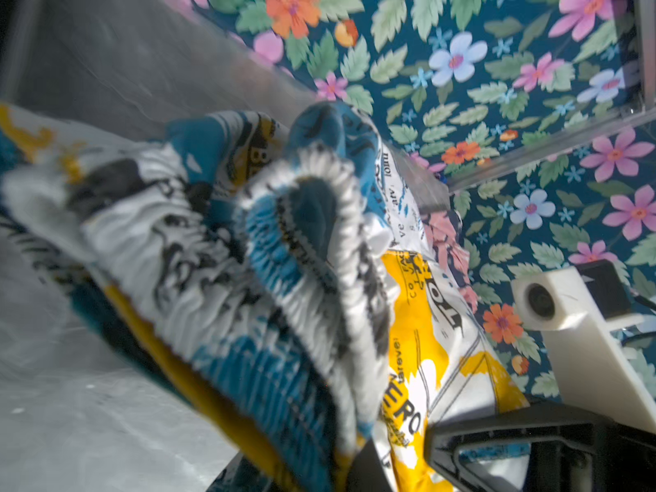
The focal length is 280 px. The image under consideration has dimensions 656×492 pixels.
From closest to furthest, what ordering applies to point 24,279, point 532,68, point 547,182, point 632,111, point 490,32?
point 24,279 → point 490,32 → point 532,68 → point 632,111 → point 547,182

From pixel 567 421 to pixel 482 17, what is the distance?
0.471 m

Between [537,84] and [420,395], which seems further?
[537,84]

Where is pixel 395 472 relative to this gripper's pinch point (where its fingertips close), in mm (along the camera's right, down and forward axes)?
(34, 60, 50)

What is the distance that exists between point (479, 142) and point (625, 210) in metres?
0.306

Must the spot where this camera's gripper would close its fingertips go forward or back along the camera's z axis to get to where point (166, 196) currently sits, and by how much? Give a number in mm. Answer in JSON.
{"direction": "back", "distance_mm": 33}

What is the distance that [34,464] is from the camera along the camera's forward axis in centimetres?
20.0

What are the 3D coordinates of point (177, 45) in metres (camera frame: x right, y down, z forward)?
(-0.180, -0.224, 0.334)

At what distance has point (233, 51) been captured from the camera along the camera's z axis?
385 mm

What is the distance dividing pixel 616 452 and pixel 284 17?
510 mm

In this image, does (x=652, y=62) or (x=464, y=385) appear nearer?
(x=464, y=385)

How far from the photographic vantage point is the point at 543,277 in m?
0.157

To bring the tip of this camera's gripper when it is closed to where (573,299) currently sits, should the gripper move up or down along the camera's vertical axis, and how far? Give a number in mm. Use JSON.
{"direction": "up", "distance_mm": 24}

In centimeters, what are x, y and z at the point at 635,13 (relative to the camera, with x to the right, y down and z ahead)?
(43.3, -30.5, 37.9)

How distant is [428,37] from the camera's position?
0.412 metres

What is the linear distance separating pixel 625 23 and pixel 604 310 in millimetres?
491

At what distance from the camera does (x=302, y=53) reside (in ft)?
1.423

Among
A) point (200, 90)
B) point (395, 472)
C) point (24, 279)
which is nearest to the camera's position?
point (395, 472)

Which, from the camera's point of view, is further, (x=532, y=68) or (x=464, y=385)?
(x=532, y=68)

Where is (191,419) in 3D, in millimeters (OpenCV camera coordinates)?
(-132, 157, 266)

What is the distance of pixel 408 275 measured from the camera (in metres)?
0.163

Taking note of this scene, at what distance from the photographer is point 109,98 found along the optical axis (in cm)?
27.7

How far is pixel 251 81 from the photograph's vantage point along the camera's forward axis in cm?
39.4

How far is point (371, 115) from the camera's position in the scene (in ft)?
1.804

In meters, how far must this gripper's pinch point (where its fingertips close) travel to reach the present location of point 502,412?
0.120

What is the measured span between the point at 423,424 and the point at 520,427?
5.0 centimetres

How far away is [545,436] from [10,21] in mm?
482
